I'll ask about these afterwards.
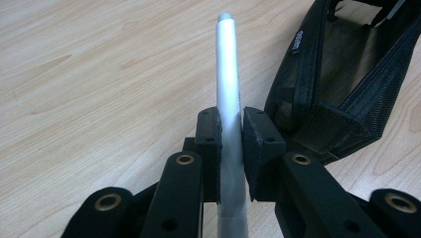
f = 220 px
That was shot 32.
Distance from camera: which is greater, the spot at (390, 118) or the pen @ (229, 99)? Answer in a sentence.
It would be the spot at (390, 118).
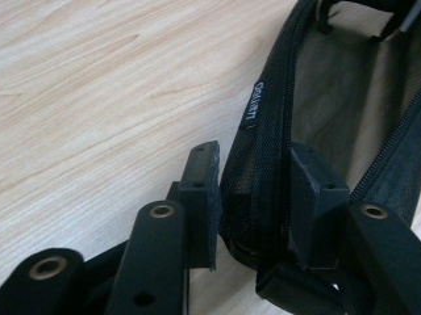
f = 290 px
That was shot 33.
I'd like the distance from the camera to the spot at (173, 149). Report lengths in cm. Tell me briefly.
Looks like 17.6 cm.
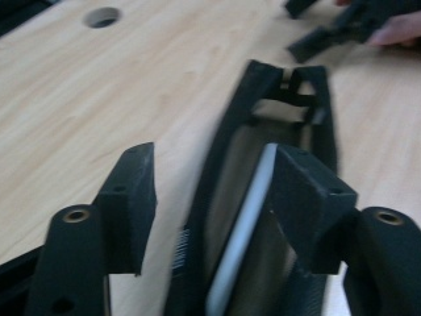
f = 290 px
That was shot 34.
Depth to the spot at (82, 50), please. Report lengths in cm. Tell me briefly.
Roughly 32.8 cm from the viewpoint.
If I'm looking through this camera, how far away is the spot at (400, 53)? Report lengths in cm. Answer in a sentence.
It's 31.0 cm away.
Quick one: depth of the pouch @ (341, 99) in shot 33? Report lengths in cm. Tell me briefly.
Looks like 18.7 cm.
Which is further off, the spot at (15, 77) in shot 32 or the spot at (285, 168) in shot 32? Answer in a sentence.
I think the spot at (15, 77) in shot 32.
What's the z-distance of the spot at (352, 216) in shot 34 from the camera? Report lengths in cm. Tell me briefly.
7.7 cm.
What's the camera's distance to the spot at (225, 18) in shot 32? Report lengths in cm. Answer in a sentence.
It's 13.2 cm away.
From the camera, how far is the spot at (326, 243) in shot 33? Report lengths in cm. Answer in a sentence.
It's roughly 7.8 cm from the lens.
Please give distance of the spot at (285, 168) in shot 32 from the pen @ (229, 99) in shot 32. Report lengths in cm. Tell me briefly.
Estimated: 4.8 cm.
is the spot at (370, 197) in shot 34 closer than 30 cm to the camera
yes
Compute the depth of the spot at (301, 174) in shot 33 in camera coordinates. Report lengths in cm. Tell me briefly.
Roughly 8.7 cm from the viewpoint.
